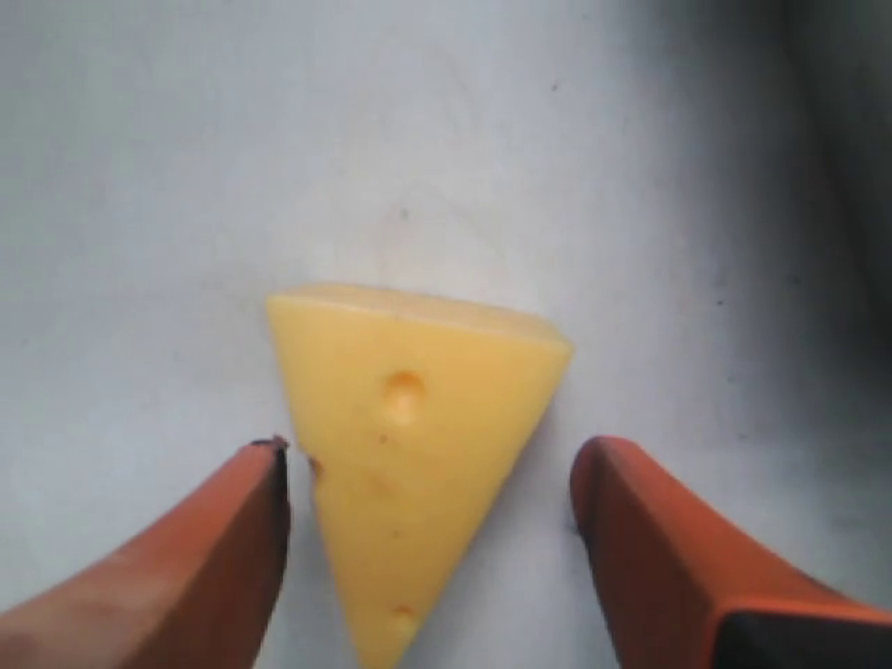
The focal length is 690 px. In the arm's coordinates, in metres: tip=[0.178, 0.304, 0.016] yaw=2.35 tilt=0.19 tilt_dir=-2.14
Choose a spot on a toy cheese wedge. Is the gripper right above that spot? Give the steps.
Toy cheese wedge: at (411, 446)
Going straight down, the gripper lands at: (440, 487)
Error right in the picture ~ -0.004 m
Error up in the picture ~ 0.010 m
Picture right, in the arm's axes = (cos(yaw), sin(yaw)) = (cos(2.35), sin(2.35)) = (-0.703, 0.711)
Picture up, in the arm's axes = (-sin(yaw), cos(yaw)) = (-0.711, -0.703)
Move = error right * picture right + error up * picture up = -0.004 * (-0.703, 0.711) + 0.010 * (-0.711, -0.703) = (-0.004, -0.010) m
New position = tip + move = (0.178, 0.304) + (-0.004, -0.010) = (0.174, 0.294) m
Distance to move = sqrt((-0.004)**2 + (-0.010)**2) = 0.011 m
Lined up (within 0.02 m)? 0.011 < 0.02, so yes
